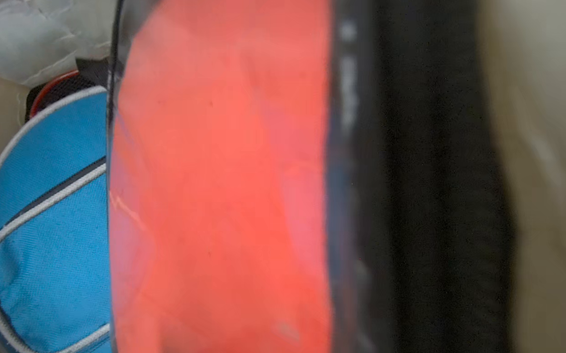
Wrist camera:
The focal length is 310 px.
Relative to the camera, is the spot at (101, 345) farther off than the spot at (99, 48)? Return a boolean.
False
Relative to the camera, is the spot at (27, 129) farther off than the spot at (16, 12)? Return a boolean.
True
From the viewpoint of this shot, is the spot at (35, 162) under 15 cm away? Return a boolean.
False
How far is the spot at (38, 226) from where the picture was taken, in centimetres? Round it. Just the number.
18
